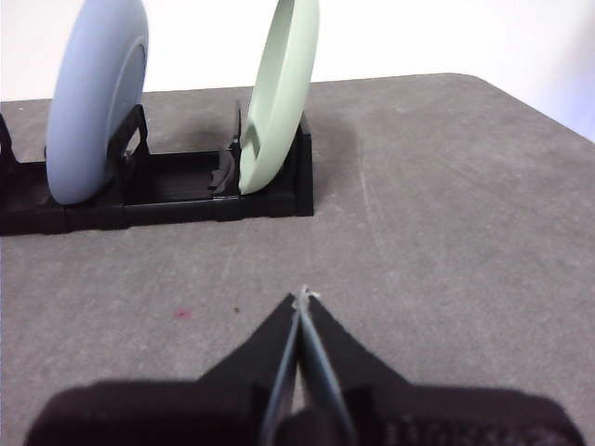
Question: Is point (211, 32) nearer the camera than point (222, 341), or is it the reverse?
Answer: Point (222, 341).

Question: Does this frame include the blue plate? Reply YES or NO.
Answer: YES.

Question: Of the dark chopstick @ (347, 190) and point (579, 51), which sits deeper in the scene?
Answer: Not found.

